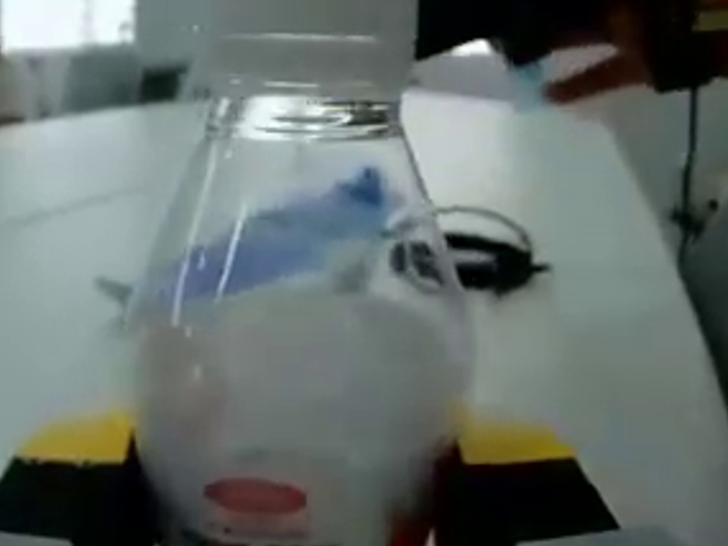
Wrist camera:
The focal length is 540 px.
estimated depth of pixel (x=180, y=412): 7.7 centimetres
nearer to lens (pixel (x=432, y=136) / pixel (x=39, y=182)): pixel (x=39, y=182)
farther of pixel (x=458, y=77) and pixel (x=54, y=131): pixel (x=458, y=77)
larger camera distance pixel (x=269, y=57) or pixel (x=637, y=195): pixel (x=637, y=195)
